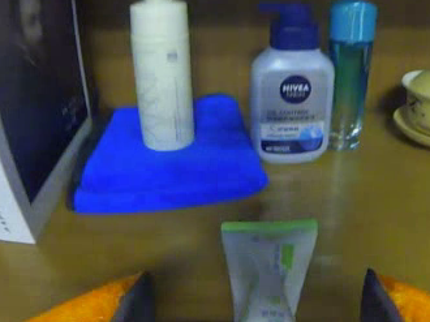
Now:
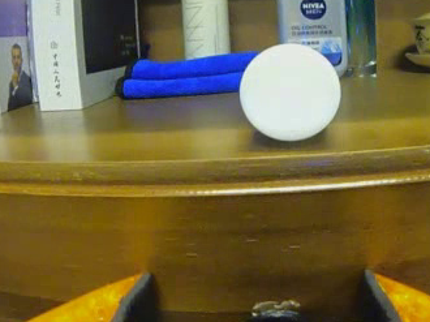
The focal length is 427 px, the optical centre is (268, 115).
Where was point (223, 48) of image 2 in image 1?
[185, 132]
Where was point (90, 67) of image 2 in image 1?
[32, 191]
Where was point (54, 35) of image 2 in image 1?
out of view
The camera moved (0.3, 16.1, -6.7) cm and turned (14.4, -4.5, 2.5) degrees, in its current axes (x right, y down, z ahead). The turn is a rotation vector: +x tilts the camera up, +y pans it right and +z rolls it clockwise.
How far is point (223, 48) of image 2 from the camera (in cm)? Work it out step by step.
Same point in image 1: (185, 132)
Lens distortion: too large to triangulate
Estimated depth ≈ 37.5 cm
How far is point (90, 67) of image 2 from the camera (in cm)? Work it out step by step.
Same point in image 1: (32, 191)
Lens distortion: too large to triangulate
Estimated depth ≈ 29.4 cm
